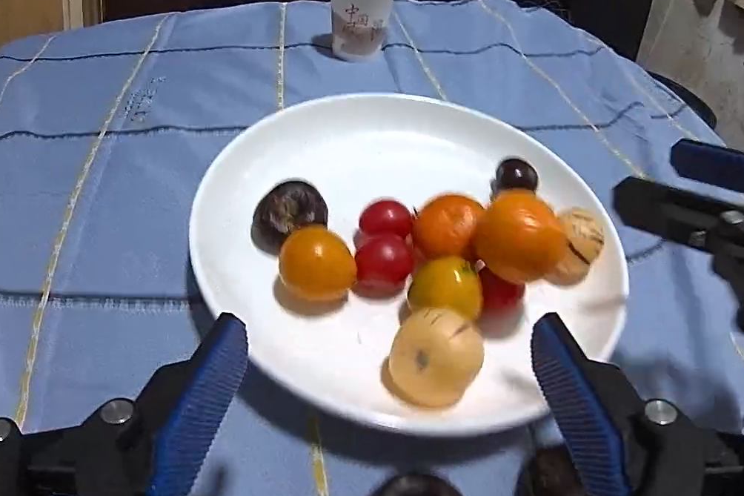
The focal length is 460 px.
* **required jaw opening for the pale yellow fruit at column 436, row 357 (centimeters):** 4.0
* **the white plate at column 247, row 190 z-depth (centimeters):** 26.9
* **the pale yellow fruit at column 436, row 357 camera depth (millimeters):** 184
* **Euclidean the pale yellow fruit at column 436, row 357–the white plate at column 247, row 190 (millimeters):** 155
